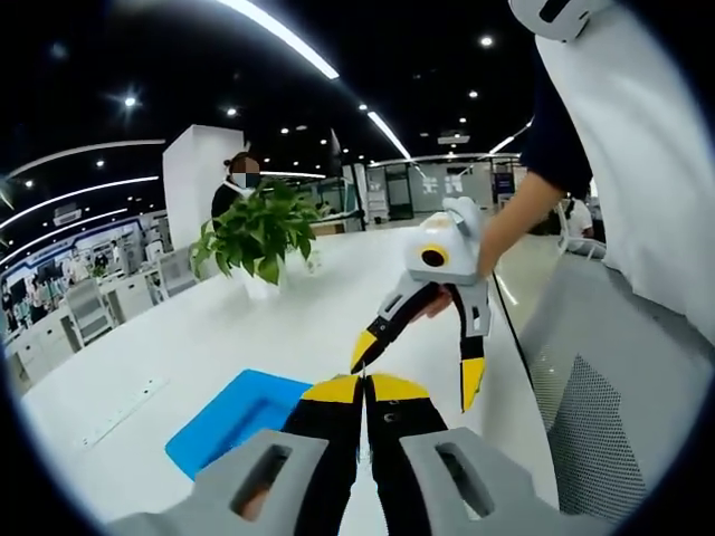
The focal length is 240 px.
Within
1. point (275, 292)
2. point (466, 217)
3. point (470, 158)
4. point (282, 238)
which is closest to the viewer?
point (466, 217)

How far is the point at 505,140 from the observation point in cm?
446.5

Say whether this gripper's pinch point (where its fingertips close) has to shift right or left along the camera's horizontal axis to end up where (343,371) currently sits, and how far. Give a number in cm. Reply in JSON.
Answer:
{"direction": "left", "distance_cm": 3.1}

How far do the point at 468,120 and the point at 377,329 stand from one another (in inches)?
211.37

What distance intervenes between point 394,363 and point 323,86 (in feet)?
11.872

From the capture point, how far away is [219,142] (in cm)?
267.7

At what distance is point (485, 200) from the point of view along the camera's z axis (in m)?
5.101

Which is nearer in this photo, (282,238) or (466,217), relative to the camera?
(466,217)

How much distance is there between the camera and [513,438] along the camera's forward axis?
0.157 m

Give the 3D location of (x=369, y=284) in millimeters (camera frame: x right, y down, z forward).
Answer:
(20, 43, 665)

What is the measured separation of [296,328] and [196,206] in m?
3.045

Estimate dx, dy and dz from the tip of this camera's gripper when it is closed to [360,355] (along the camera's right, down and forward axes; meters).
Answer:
(-0.006, 0.032, 0.121)

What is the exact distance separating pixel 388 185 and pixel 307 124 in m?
2.565

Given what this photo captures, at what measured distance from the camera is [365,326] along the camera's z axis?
1.460ft

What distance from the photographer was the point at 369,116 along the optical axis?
11.980 ft

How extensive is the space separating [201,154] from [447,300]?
140.51 inches

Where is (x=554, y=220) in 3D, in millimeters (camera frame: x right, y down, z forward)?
(4203, -1060, 3807)

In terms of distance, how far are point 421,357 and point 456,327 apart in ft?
0.336

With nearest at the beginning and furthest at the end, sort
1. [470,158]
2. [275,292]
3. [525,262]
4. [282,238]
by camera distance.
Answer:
[282,238], [275,292], [525,262], [470,158]

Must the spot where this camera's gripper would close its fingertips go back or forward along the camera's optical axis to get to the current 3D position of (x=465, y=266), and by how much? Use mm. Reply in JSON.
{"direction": "forward", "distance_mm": 94}

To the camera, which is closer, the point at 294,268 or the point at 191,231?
the point at 294,268

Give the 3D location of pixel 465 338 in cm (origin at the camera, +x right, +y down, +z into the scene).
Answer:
(9.7, 6.6, 20.1)

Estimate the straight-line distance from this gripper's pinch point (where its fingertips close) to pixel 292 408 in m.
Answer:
0.202

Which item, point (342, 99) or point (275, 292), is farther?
point (342, 99)

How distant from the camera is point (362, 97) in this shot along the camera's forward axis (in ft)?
10.089

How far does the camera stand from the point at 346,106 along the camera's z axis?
10.766 feet

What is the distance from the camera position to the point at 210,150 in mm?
2558
